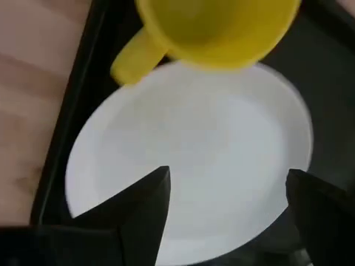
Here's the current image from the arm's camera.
1. How far should I advance the hand so its fingertips are level with the white plate @ column 189, row 160?
(A) 59 mm
(B) 35 mm
(C) 170 mm
(D) 100 mm
(C)
2. On which side, left or right, of the fingers is the white plate @ column 189, row 160?
(A) right
(B) left
(B)
